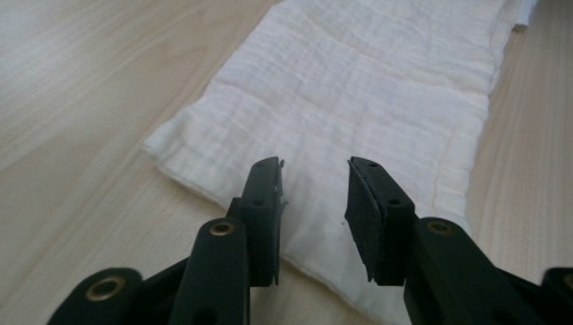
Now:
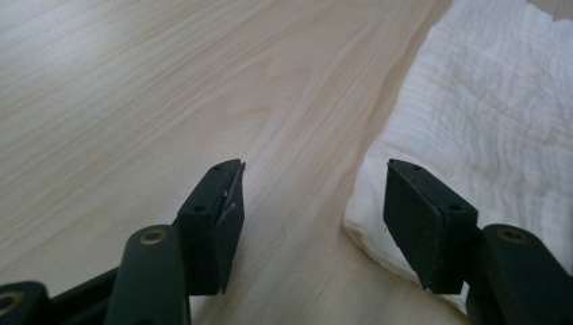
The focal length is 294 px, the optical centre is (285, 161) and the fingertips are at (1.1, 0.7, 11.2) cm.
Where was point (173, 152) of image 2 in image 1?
[120, 89]
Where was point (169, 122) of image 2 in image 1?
[115, 67]
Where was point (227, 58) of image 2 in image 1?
[165, 12]
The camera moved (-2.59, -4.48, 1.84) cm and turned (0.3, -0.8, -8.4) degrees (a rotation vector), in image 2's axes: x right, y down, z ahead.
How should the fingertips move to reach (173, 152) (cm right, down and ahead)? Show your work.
Same point in image 1: (120, 89)
Lens distortion: small
With the camera's turn undone = (120, 89) rotated by (-0.3, 0.8, 8.4) degrees = (138, 68)
Shift in y = 68 − 152 = -84 px
Pixels from centre = 68 − 161 = -93 px
Depth = (focal length × move down − pixels from centre × move ahead) ÷ shift = (294 × (-4.48) − (-93) × 1.84) ÷ (-84) = (-1317.12 − (-171.12)) ÷ (-84) = -1146 ÷ (-84) = 13.6 cm
Right of the camera = (x − centre x) × depth ÷ focal length = (173 − 285) × 13.6 ÷ 294 = -5.2 cm
Down from the camera = (y − centre y) × depth ÷ focal length = (152 − 161) × 13.6 ÷ 294 = -0.4 cm
From the fingertips = (right, down, depth) − fingertips = (-5.2, -0.4, 13.6) − (1.1, 0.7, 11.2) = (-6.3, -1.1, 2.4) cm
Is that point where the fingertips would close? no
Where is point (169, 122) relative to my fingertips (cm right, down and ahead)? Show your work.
Same point in image 1: (115, 67)
Lens distortion: small
With the camera's turn undone = (115, 67) rotated by (-0.3, 0.8, 8.4) degrees = (136, 46)
Shift in y = 46 − 122 = -76 px
Pixels from centre = 46 − 161 = -115 px
Depth = (focal length × move down − pixels from centre × move ahead) ÷ shift = (294 × (-4.48) − (-115) × 1.84) ÷ (-76) = (-1317.12 − (-211.6)) ÷ (-76) = -1105.52 ÷ (-76) = 14.5 cm
Right of the camera = (x − centre x) × depth ÷ focal length = (169 − 285) × 14.5 ÷ 294 = -5.7 cm
Down from the camera = (y − centre y) × depth ÷ focal length = (122 − 161) × 14.5 ÷ 294 = -1.9 cm
From the fingertips = (right, down, depth) − fingertips = (-5.7, -1.9, 14.5) − (1.1, 0.7, 11.2) = (-6.8, -2.6, 3.3) cm
Is that point where the fingertips would close? no
